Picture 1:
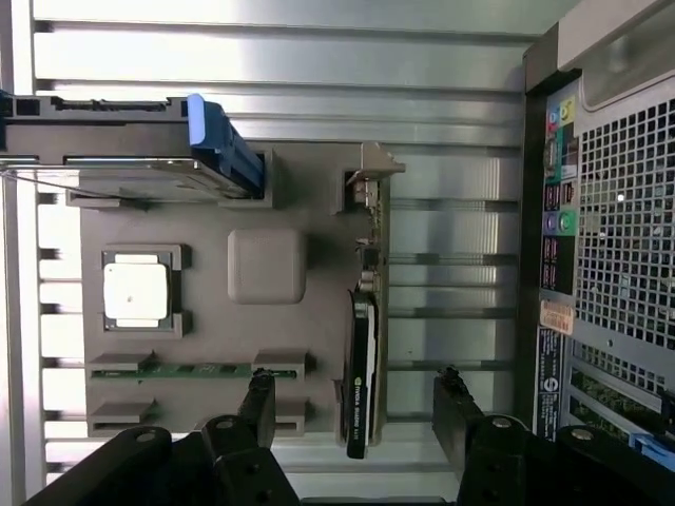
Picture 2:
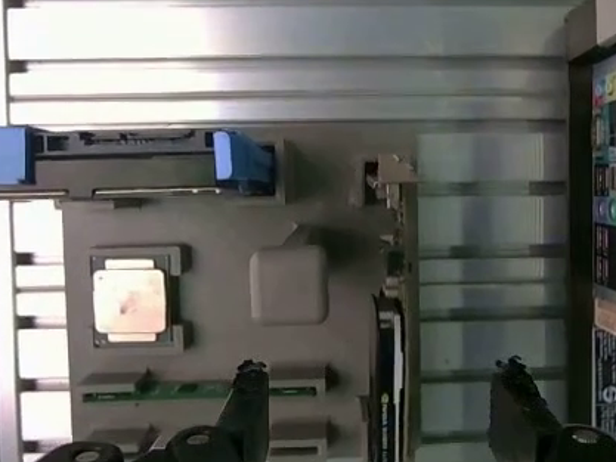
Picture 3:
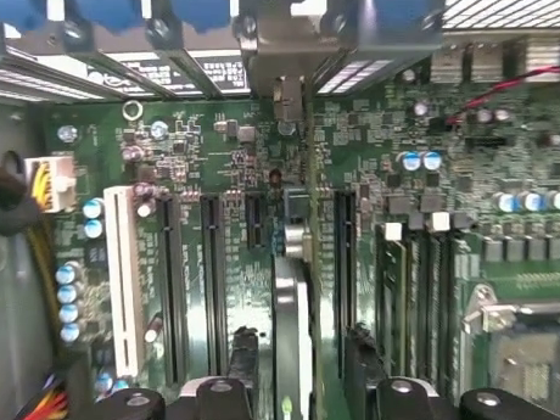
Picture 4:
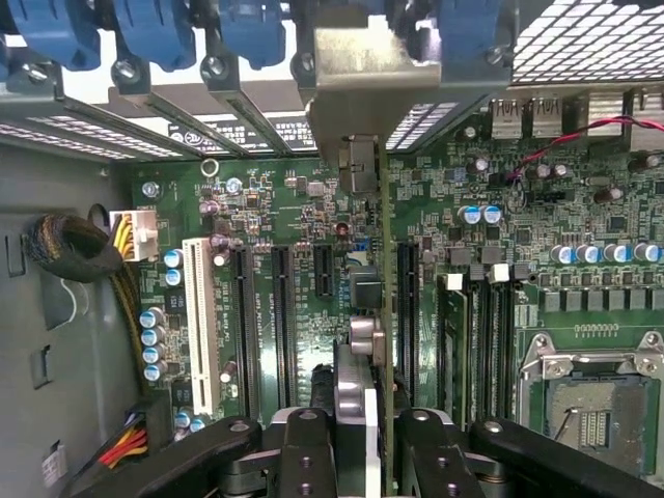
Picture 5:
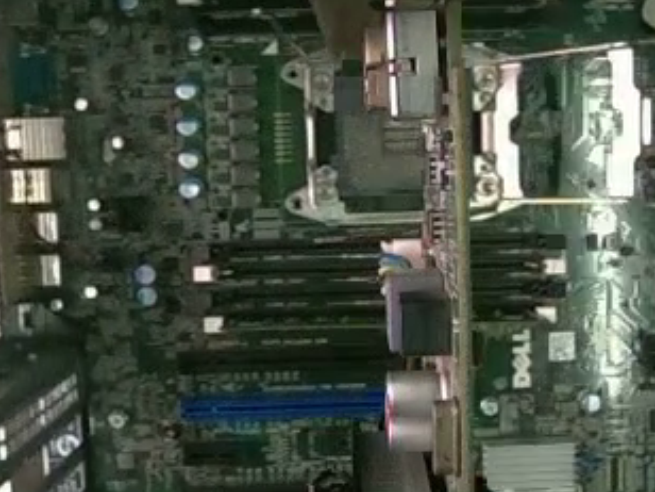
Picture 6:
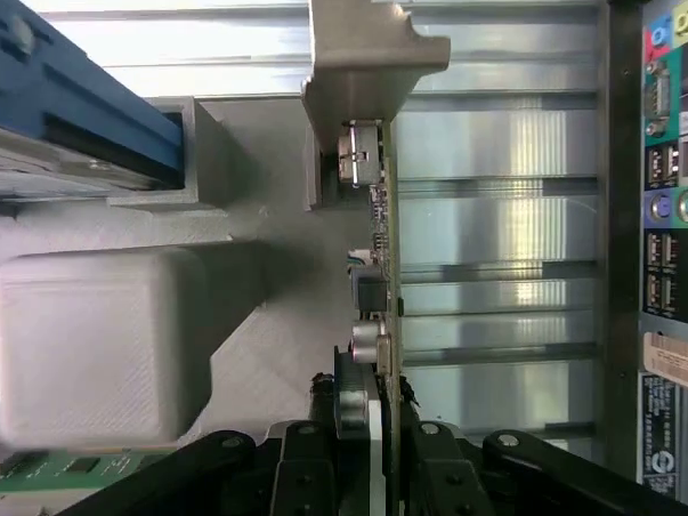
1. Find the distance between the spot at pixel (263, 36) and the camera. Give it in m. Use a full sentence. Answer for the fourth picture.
The z-distance from the camera to the spot at pixel (263, 36) is 0.081 metres.
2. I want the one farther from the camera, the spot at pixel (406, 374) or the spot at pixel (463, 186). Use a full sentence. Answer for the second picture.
Given the spot at pixel (406, 374) and the spot at pixel (463, 186), the farther one from the lens is the spot at pixel (463, 186).
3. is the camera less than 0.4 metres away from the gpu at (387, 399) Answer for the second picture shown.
yes
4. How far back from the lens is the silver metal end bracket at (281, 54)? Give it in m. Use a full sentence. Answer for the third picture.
The silver metal end bracket at (281, 54) sits 0.116 metres from the camera.
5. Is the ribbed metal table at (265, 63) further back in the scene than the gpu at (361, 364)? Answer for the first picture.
yes
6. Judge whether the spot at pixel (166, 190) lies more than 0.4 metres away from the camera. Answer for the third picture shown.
no
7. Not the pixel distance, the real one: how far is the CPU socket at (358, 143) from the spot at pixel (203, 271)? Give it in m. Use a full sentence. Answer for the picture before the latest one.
The direct distance between the CPU socket at (358, 143) and the spot at pixel (203, 271) works out to 0.085 metres.
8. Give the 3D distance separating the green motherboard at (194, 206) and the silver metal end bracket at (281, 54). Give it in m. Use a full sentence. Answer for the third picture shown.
The straight-line distance between the green motherboard at (194, 206) and the silver metal end bracket at (281, 54) is 0.119 metres.
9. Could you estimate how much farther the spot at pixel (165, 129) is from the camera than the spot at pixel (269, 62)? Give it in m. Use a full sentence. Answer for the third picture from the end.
Subtracting the depth of the spot at pixel (269, 62) from that of the spot at pixel (165, 129) gives 0.048 metres.
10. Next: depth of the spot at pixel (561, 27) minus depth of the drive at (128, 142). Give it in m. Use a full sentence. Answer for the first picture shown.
Seen from the camera, the spot at pixel (561, 27) lies further off than the drive at (128, 142) by about 0.098 metres.
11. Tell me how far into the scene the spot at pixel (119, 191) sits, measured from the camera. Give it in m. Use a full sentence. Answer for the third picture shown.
From the lens, the spot at pixel (119, 191) is about 0.208 metres away.
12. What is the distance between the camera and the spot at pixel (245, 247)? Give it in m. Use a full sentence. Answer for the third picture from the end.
The spot at pixel (245, 247) is at a depth of 0.197 metres.
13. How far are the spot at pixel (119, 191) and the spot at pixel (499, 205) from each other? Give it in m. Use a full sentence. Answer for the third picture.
In the real scene, the spot at pixel (119, 191) and the spot at pixel (499, 205) are separated by 0.172 metres, point to point.
